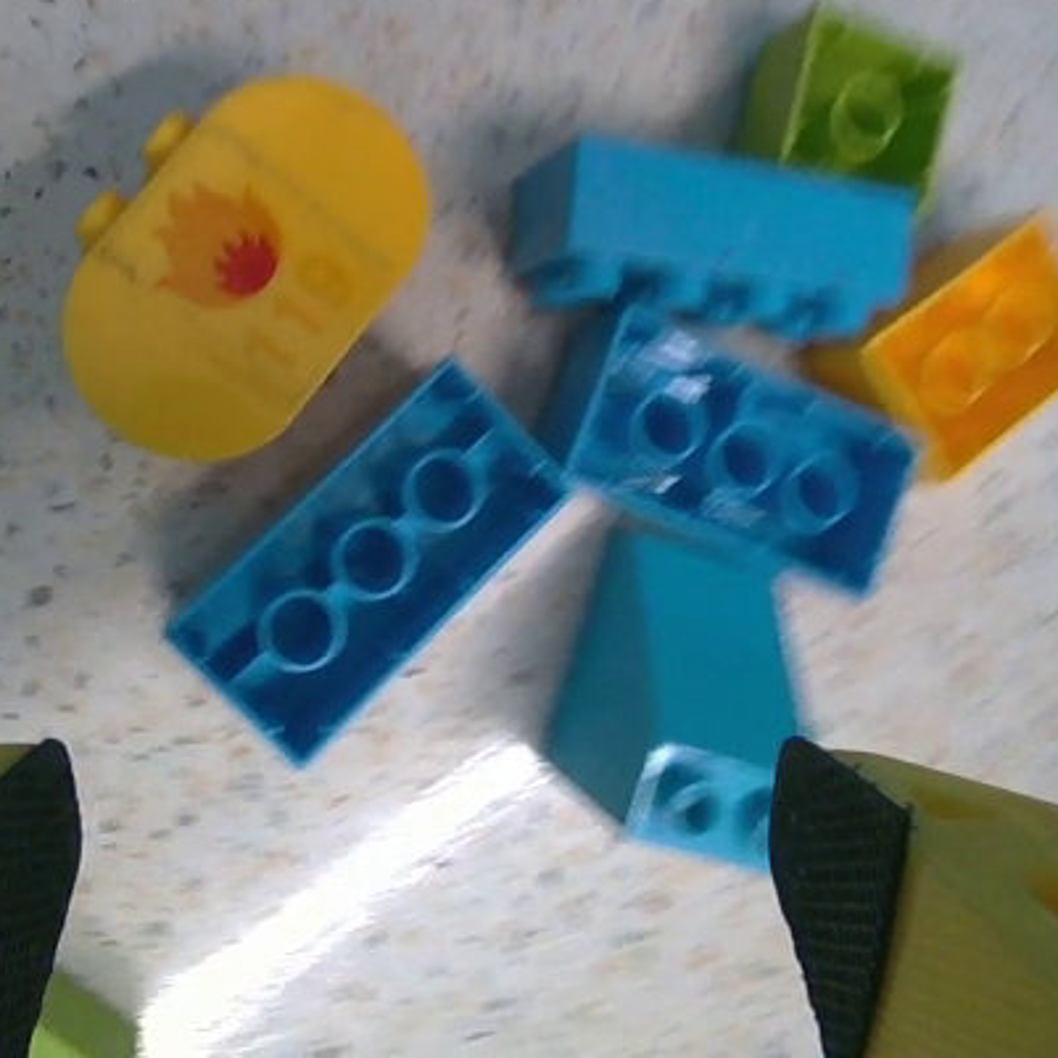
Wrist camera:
If you cropped rows off the top of the photo one at a time, which of the small green brick located at [85, 1011] or the blue brick located at [302, 629] would disappear first?
the blue brick
If y grows downward from the top of the photo, does the small green brick located at [85, 1011] have a smaller y than the blue brick located at [302, 629]?
no
Moving rightward in the image from the blue brick located at [302, 629], is the gripper heading away from or toward the small green brick located at [85, 1011]?
away from
Which object has less sideways clearance from the picture's left border, the blue brick located at [302, 629] or the small green brick located at [85, 1011]?
the small green brick
